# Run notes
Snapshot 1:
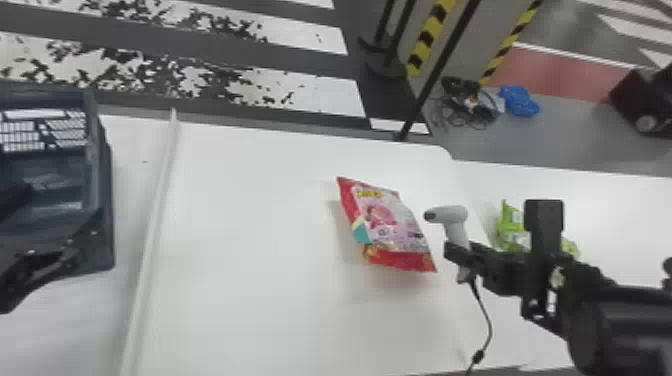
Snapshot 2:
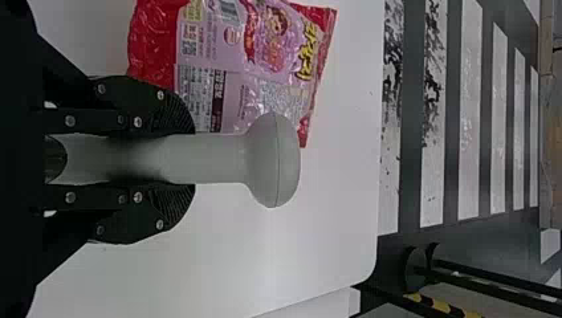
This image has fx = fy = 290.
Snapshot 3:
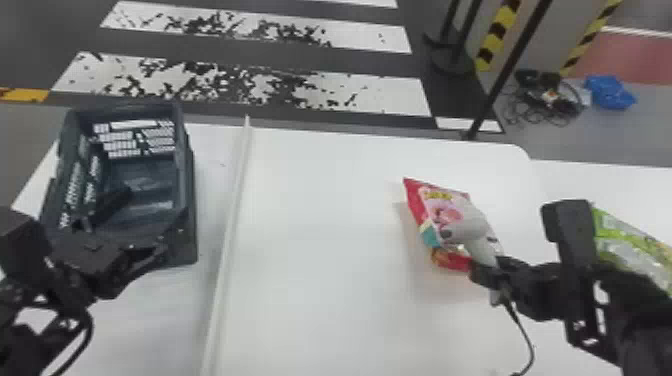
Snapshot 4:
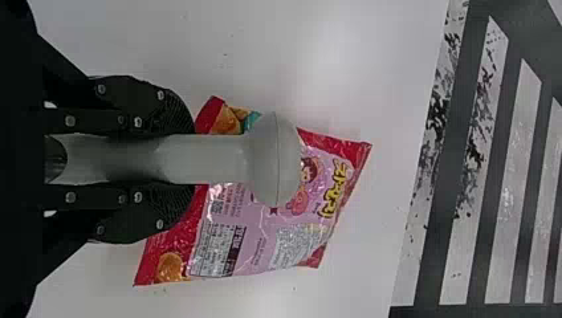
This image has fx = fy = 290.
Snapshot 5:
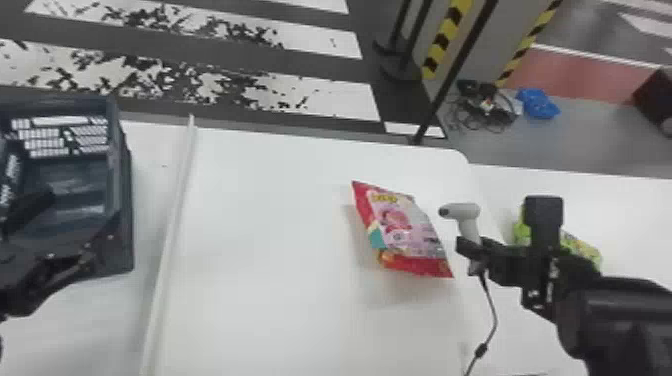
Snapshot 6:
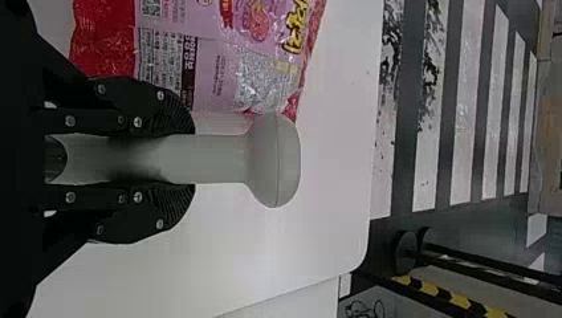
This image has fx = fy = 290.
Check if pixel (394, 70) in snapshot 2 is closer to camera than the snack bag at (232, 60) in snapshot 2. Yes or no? No.
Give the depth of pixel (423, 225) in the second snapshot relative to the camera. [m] 2.22
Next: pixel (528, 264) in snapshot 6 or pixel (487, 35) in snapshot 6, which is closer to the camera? pixel (487, 35) in snapshot 6
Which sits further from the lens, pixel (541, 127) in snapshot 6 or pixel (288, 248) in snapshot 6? pixel (541, 127) in snapshot 6
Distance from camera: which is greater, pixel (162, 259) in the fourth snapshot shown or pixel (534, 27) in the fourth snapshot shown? pixel (534, 27) in the fourth snapshot shown
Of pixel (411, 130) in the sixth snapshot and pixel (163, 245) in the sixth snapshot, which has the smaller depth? pixel (163, 245) in the sixth snapshot
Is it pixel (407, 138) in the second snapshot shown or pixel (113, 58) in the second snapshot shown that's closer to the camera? pixel (113, 58) in the second snapshot shown
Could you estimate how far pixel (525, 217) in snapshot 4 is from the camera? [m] 2.86
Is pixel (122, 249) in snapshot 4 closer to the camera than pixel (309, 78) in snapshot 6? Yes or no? Yes.
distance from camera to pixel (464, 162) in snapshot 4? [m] 2.15
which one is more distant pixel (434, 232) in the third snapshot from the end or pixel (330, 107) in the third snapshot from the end pixel (434, 232) in the third snapshot from the end
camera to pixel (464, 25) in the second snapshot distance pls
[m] 2.78
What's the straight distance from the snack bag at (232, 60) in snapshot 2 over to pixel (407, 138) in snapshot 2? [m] 2.04
